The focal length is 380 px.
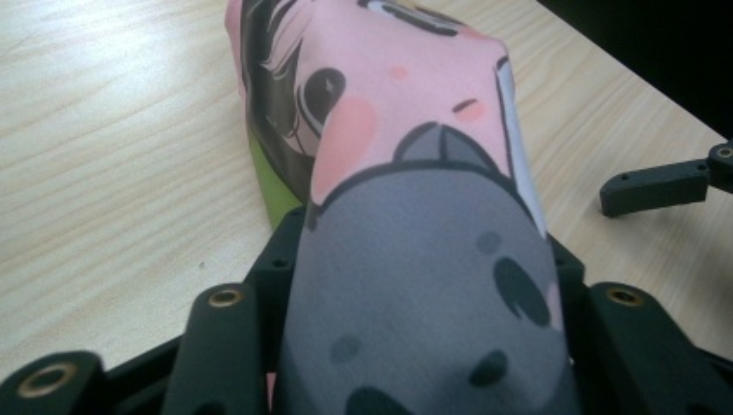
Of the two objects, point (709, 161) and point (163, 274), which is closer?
point (163, 274)

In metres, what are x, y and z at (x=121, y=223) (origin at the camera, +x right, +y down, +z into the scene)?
(-0.087, 0.006, 0.132)

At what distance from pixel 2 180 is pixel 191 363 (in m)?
0.130

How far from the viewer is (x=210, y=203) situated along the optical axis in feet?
0.470

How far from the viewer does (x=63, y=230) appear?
0.414 ft

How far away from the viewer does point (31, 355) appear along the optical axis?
0.354ft

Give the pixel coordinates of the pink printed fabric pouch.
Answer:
(415, 215)

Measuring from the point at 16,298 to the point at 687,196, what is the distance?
257mm

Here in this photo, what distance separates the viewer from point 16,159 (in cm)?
13.4

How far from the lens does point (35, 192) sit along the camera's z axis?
0.130 metres

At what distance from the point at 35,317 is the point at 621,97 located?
0.316 meters

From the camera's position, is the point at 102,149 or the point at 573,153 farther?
the point at 573,153

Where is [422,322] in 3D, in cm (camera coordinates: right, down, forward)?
(0.7, 1.5, 4.8)

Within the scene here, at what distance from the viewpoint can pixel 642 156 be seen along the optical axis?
21.9 centimetres

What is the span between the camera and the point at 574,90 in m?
0.236

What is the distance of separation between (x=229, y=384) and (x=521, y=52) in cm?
25.9

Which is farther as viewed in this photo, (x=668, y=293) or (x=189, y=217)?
(x=668, y=293)

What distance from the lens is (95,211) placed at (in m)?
0.132
